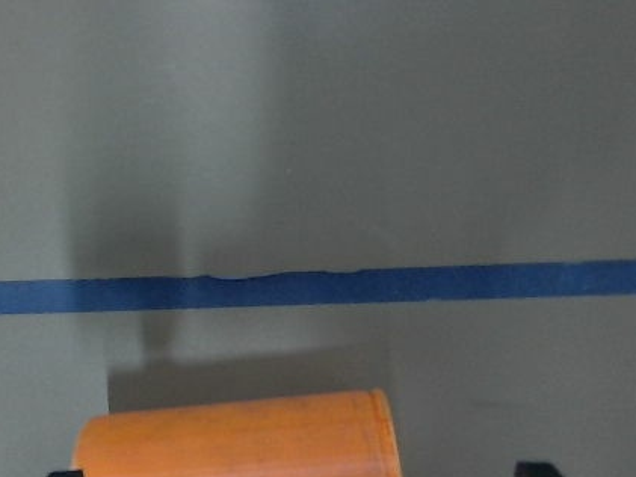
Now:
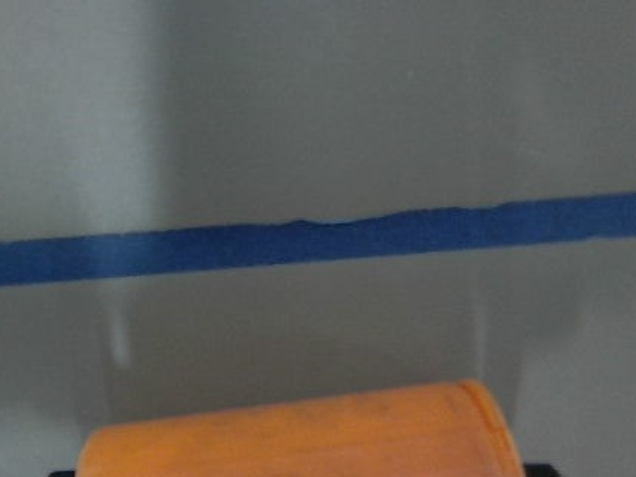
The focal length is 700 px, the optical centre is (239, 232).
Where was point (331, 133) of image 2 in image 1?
[230, 212]
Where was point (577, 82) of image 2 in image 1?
[413, 182]
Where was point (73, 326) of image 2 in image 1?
[36, 348]
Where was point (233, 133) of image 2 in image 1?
[159, 210]
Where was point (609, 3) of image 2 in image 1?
[435, 126]
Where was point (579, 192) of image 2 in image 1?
[417, 264]
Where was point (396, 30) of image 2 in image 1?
[278, 141]
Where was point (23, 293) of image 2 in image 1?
[1, 321]
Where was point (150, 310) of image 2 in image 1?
[93, 338]
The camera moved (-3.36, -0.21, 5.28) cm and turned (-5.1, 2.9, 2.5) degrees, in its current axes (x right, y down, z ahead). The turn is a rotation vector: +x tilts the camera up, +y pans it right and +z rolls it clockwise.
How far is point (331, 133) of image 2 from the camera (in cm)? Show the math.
Same point in image 1: (230, 212)
Lens distortion: small
Corrected for the turn = (230, 212) rotated by (5.1, -2.9, -2.5) degrees = (192, 150)
Parallax in x = 192 - 331 = -139 px
Pixels from centre = 192 - 239 = -47 px
Depth = (focal length * move right - pixels from centre * move ahead) / parallax = (700 * (-3.36) - (-47) * 5.28) / (-139) = (-2352 - (-248.16)) / (-139) = -2103.84 / (-139) = 15.1 cm
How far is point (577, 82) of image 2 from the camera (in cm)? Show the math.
Same point in image 1: (413, 182)
Lens distortion: small
Corrected for the turn = (413, 182) rotated by (5.1, -2.9, -2.5) degrees = (374, 113)
Parallax in x = 374 - 577 = -203 px
Pixels from centre = 374 - 239 = 135 px
Depth = (focal length * move right - pixels from centre * move ahead) / parallax = (700 * (-3.36) - 135 * 5.28) / (-203) = (-2352 - 712.8) / (-203) = -3064.8 / (-203) = 15.1 cm
